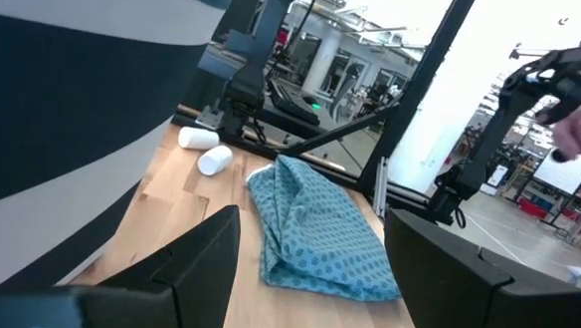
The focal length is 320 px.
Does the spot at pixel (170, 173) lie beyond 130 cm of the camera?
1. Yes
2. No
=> 2. No
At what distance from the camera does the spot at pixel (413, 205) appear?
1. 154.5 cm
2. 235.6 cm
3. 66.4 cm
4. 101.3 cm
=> 4. 101.3 cm
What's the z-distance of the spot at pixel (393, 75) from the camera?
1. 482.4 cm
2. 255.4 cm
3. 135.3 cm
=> 1. 482.4 cm
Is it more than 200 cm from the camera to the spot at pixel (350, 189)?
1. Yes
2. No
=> 2. No
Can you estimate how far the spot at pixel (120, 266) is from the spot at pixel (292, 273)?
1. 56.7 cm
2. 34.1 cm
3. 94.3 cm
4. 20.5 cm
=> 4. 20.5 cm
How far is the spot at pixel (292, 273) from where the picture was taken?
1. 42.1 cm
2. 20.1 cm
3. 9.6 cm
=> 1. 42.1 cm
